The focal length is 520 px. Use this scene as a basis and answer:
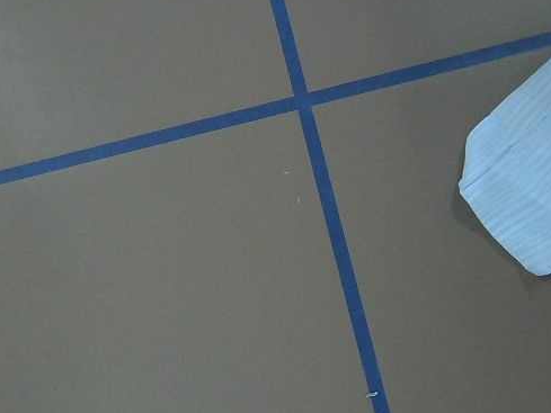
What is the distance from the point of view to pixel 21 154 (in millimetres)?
378

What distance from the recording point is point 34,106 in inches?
14.96

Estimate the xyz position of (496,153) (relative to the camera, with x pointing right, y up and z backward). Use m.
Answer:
(0.150, 0.036, -0.357)

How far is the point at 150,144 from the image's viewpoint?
1.225ft

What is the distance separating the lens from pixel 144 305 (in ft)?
1.205

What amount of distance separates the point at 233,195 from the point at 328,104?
9.3cm

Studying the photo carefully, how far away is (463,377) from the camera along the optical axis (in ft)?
1.163

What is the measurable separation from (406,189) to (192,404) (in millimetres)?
208

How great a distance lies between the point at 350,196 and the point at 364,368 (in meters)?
0.116

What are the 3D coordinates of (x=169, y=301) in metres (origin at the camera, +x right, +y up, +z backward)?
(-0.074, -0.066, -0.367)

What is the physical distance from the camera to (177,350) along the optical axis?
1.196 feet

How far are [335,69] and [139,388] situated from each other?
262 mm

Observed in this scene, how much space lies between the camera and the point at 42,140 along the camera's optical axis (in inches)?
14.88

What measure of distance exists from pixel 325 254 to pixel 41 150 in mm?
218

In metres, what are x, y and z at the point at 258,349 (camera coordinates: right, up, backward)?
(-0.012, -0.098, -0.362)

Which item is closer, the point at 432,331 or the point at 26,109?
the point at 432,331

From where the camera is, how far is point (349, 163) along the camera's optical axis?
1.200ft

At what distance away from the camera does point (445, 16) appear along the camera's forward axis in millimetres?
368

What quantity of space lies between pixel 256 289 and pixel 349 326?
68 millimetres
